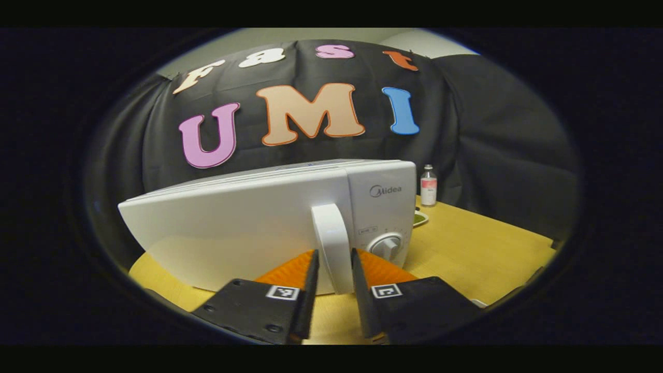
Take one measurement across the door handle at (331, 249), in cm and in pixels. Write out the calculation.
Actual span ≈ 2.3 cm
Endpoints: (320, 252), (349, 245)
Span in pixels = √((349 - 320)² + (252 - 245)²) = 30 px
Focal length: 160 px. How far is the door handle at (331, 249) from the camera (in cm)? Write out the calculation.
Depth = focal length · actual span / span in pixels = 160 · 2.3 / 30 = 12.3 cm
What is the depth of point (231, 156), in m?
0.493
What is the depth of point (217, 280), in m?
0.151
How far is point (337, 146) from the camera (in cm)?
57.3
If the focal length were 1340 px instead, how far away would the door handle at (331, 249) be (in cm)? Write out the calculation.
Depth = focal length · actual span / span in pixels = 1340 · 2.3 / 30 = 102.7 cm
